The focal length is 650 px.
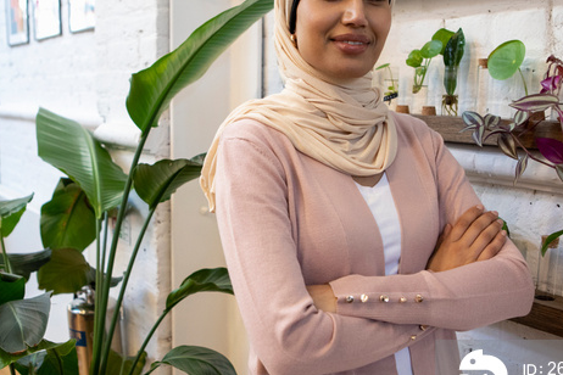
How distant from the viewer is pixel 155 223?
234cm

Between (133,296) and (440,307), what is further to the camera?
(133,296)

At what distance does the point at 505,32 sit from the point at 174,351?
1.22 m

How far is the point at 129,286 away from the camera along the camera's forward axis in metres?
2.58

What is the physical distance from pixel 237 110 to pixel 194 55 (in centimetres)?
43

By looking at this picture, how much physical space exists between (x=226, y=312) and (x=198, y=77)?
43.6 inches

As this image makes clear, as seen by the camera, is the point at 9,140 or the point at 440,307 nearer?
the point at 440,307

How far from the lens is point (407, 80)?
1.78 meters

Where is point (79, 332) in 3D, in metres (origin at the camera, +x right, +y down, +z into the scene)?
(-0.79, 0.57, 2.49)

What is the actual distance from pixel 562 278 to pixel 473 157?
0.34 m

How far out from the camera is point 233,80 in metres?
2.42

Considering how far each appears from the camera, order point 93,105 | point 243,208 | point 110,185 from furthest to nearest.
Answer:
point 93,105
point 110,185
point 243,208

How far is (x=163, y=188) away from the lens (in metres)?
1.84

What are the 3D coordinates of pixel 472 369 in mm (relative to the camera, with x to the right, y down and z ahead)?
(462, 443, 1605)

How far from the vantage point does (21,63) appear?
461 cm

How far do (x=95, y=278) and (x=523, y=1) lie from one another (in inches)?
59.2

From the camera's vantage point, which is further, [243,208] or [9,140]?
[9,140]

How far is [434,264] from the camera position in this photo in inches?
50.7

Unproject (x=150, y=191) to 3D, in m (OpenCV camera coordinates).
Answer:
(-0.38, 0.01, 1.87)

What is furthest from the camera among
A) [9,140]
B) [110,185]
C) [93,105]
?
[9,140]

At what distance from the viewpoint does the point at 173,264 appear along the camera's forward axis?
92.6 inches

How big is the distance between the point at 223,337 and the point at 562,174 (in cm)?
154

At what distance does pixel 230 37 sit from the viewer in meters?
1.69
